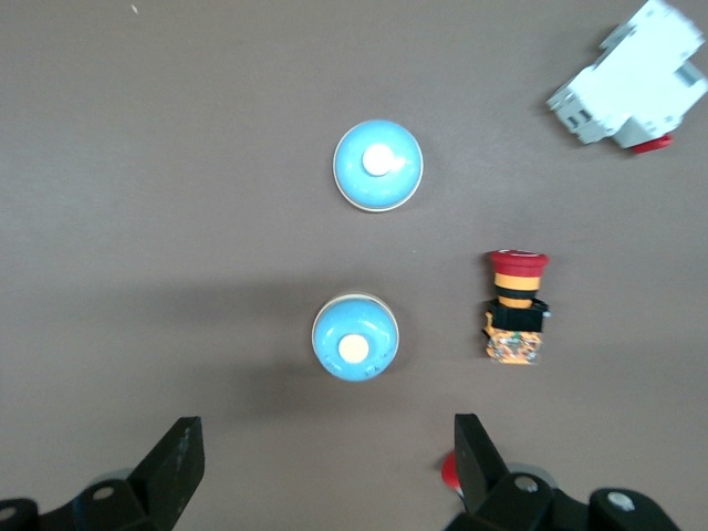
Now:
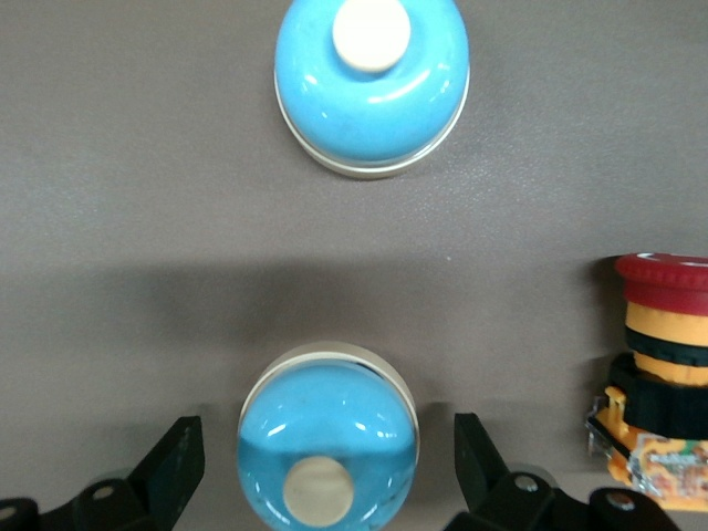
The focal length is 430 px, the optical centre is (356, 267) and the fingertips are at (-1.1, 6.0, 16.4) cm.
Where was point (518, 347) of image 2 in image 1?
[447, 295]
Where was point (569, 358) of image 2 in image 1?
[471, 301]
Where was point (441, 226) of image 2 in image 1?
[411, 235]
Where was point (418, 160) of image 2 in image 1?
[400, 205]
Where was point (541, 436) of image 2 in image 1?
[458, 339]
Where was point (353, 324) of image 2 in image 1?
[367, 282]
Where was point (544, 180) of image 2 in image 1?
[460, 214]
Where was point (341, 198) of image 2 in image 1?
[363, 221]
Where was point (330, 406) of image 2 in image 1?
[358, 316]
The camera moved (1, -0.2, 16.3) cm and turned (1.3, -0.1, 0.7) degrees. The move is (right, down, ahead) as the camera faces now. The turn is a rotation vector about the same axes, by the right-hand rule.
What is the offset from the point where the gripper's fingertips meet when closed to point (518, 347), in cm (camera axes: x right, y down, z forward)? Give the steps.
In image 1: (447, 295)
Lens distortion: small
Without the rotation = (447, 295) rotated by (-1.3, 0.1, -0.7) degrees = (448, 304)
Parallax in x = 448 − 518 = -70 px
Pixels from centre = 448 − 356 = 92 px
Depth = (focal length × move right − pixels from centre × move ahead) ÷ parallax = (430 × 1 − 92 × 16.3) ÷ (-70) = (430 − 1499.6) ÷ (-70) = -1069.6 ÷ (-70) = 15.3 cm
Right of the camera = (x − centre x) × depth ÷ focal length = (518 − 356) × 15.3 ÷ 430 = 5.8 cm
Down from the camera = (y − centre y) × depth ÷ focal length = (347 − 267) × 15.3 ÷ 430 = 2.8 cm
From the fingertips = (right, down, depth) − fingertips = (5.8, 2.8, 15.3) − (-1.1, 6.0, 16.4) = (6.9, -3.2, -1.1) cm
Between the fingers? no
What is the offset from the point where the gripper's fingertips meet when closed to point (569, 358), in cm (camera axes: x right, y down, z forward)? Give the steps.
In image 1: (471, 301)
Lens distortion: small
Without the rotation = (471, 301) rotated by (-1.3, 0.1, -0.7) degrees = (473, 309)
Parallax in x = 473 − 569 = -96 px
Pixels from centre = 473 − 356 = 117 px
Depth = (focal length × move right − pixels from centre × move ahead) ÷ parallax = (430 × 1 − 117 × 16.3) ÷ (-96) = (430 − 1907.1) ÷ (-96) = -1477.1 ÷ (-96) = 15.4 cm
Right of the camera = (x − centre x) × depth ÷ focal length = (569 − 356) × 15.4 ÷ 430 = 7.6 cm
Down from the camera = (y − centre y) × depth ÷ focal length = (358 − 267) × 15.4 ÷ 430 = 3.3 cm
From the fingertips = (right, down, depth) − fingertips = (7.6, 3.3, 15.4) − (-1.1, 6.0, 16.4) = (8.7, -2.7, -1.0) cm
Between the fingers? no
